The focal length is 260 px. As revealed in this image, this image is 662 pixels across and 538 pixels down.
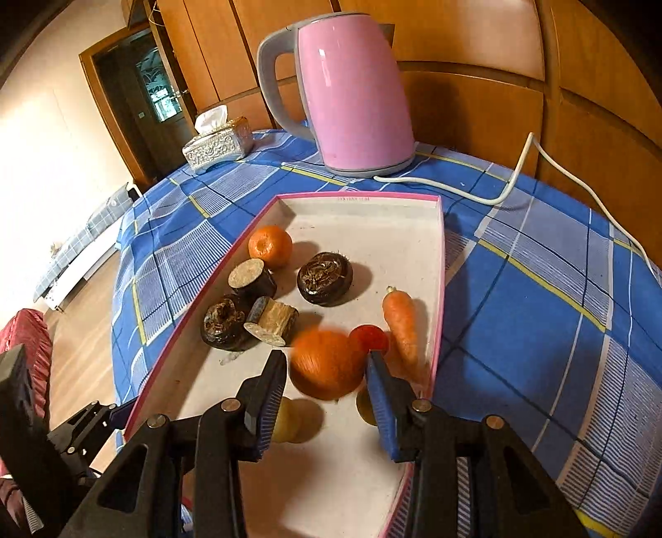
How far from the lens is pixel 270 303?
0.173 m

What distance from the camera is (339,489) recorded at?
0.113m

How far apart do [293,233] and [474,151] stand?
34.2 centimetres

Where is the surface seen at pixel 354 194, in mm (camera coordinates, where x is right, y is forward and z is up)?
(30, 253, 98)

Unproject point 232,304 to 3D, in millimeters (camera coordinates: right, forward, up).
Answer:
(-73, 189, -13)

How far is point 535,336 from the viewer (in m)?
0.146

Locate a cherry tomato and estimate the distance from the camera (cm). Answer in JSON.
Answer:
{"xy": [369, 337], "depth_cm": 14.9}

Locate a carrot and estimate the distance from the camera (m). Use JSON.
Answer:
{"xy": [400, 319], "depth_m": 0.158}

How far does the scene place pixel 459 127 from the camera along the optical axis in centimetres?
32.3

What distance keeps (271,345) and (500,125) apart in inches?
17.32

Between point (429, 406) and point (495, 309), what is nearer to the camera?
point (429, 406)

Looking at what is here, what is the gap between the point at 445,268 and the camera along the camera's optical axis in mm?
202

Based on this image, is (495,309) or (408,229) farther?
(408,229)

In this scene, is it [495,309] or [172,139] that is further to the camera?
[172,139]

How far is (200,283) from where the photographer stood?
0.864 feet

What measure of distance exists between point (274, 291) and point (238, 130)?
0.533 metres

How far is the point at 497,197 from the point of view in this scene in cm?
24.9

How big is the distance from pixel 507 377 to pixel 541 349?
4.2 cm

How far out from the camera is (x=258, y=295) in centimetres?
20.7
